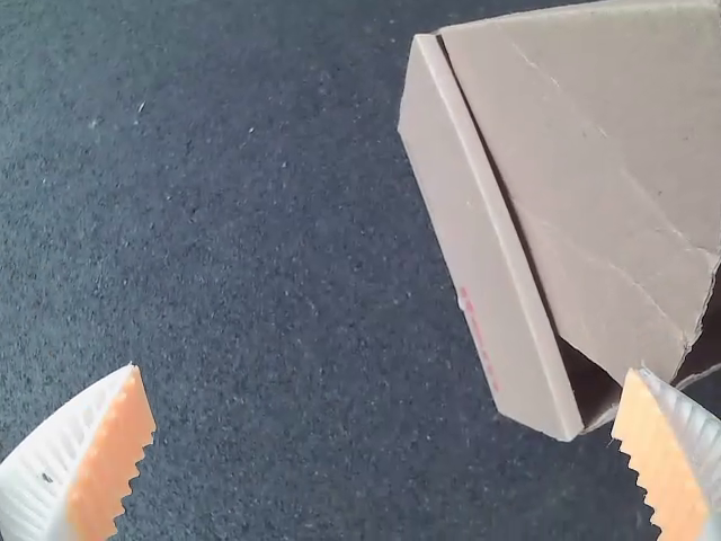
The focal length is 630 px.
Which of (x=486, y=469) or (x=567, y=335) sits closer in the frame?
(x=567, y=335)

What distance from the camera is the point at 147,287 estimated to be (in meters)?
0.24

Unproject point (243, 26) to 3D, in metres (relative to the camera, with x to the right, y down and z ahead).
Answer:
(-0.068, -0.120, 0.262)

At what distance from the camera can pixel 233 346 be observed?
0.24 meters

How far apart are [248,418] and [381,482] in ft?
0.20

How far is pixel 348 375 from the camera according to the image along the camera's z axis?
0.25 metres

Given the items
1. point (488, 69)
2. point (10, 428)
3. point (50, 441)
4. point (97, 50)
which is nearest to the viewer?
point (50, 441)

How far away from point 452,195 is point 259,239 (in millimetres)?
87

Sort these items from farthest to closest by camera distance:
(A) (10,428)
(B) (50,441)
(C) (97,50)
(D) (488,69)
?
(C) (97,50) → (A) (10,428) → (D) (488,69) → (B) (50,441)

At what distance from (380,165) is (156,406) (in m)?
0.14

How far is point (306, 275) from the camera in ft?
0.82

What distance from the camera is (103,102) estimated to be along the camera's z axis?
0.25 meters

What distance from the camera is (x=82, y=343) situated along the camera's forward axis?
24.0 cm

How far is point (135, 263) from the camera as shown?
0.807 feet

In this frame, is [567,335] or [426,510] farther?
[426,510]

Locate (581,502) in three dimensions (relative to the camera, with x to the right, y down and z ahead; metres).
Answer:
(0.085, 0.097, 0.246)

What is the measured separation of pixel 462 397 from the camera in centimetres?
24.8

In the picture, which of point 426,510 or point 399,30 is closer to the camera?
point 426,510

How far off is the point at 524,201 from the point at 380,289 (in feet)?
0.32

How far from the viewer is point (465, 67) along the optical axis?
167mm

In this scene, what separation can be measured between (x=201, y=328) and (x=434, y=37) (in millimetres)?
148

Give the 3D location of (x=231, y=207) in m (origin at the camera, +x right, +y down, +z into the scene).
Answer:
(-0.066, -0.031, 0.251)

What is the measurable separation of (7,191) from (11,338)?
0.237 feet
